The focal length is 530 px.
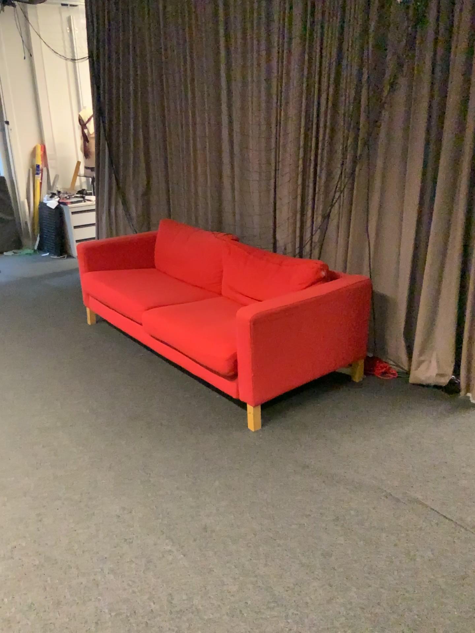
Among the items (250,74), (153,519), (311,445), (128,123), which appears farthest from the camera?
(128,123)

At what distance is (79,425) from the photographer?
2.74 m

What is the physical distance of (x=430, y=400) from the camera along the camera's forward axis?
9.52ft

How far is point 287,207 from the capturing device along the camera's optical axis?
3523mm

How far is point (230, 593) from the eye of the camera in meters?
1.74

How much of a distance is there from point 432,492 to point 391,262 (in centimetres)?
138

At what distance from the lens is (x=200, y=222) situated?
4453 mm

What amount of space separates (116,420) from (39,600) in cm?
110

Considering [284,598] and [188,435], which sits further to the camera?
[188,435]

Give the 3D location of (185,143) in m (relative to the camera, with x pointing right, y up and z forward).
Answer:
(-0.42, 1.39, 4.39)

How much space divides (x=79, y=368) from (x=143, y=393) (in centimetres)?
58

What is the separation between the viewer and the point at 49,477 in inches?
92.1

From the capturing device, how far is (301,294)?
265 centimetres

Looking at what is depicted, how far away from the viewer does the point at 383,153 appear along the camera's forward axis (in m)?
2.95

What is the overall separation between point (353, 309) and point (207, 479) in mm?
1243

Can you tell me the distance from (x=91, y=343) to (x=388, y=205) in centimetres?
220

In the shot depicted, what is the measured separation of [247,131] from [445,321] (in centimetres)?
192

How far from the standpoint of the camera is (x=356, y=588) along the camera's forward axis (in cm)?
176

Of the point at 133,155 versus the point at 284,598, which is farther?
the point at 133,155

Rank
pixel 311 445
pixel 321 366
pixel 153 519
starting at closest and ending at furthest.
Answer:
pixel 153 519, pixel 311 445, pixel 321 366

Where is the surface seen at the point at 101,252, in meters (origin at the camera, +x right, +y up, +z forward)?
(-1.03, 0.44, 4.01)

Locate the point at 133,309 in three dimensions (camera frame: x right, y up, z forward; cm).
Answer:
(-65, 0, 332)

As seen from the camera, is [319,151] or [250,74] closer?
[319,151]
